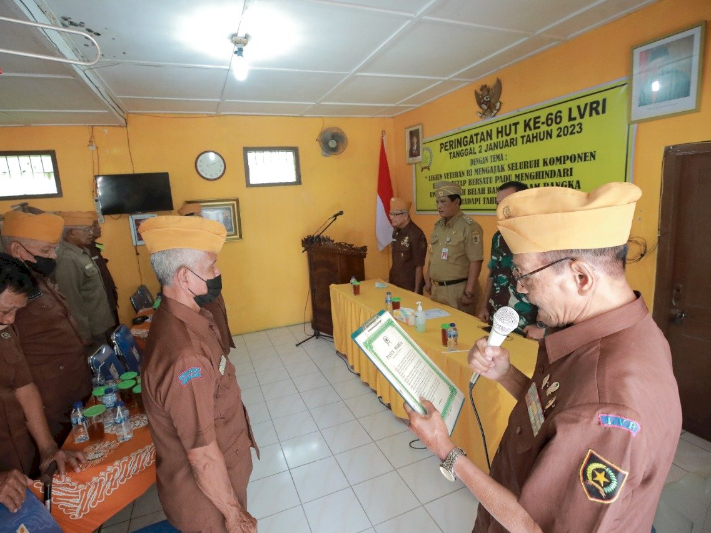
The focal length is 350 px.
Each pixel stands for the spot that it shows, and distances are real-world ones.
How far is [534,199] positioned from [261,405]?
9.94 feet

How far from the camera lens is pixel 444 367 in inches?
87.2

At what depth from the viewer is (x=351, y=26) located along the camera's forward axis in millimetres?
2279

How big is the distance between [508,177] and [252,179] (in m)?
3.17

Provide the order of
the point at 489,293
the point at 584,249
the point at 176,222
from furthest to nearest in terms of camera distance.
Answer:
the point at 489,293 → the point at 176,222 → the point at 584,249

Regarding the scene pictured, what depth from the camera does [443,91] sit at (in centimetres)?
400

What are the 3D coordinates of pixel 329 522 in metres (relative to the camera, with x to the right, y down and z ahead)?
(-0.15, 1.46, 2.00)

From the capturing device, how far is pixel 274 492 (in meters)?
2.23

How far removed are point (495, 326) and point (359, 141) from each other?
4.62 m

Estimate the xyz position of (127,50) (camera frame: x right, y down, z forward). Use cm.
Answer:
(-159, -151, 241)

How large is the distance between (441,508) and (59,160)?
5.01m

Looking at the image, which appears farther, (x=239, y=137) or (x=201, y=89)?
(x=239, y=137)

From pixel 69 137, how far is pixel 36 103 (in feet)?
3.47

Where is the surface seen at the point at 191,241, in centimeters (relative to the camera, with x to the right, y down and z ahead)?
(-61, -9, 129)

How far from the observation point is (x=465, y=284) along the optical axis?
11.5 ft

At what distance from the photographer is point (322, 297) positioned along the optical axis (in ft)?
15.0

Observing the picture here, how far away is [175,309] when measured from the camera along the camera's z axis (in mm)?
1262

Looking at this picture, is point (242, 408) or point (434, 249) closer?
point (242, 408)

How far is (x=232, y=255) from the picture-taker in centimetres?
471

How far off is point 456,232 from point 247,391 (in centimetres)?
257

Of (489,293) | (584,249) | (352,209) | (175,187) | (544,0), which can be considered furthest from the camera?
(352,209)

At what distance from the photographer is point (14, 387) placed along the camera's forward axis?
4.92 ft
